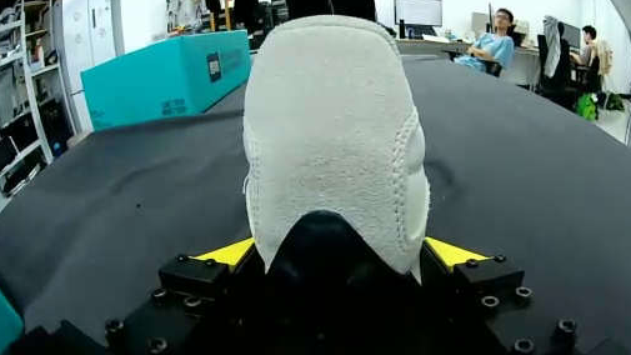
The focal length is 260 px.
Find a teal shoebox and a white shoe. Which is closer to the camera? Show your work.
Teal shoebox: pixel (176, 76), depth ≈ 35.9 cm
White shoe: pixel (335, 141), depth ≈ 7.9 cm
Depths: 7.9 < 35.9
Closer: white shoe
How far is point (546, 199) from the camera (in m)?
0.160
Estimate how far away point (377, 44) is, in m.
0.081
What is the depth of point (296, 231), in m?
0.077
